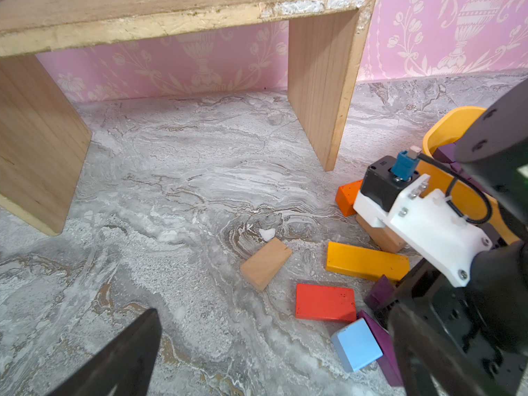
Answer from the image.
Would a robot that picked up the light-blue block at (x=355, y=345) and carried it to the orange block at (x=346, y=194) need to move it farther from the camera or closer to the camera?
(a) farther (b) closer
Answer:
a
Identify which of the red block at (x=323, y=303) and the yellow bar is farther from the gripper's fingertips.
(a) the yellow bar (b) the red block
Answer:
a
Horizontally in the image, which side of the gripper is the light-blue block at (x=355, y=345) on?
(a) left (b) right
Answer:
b
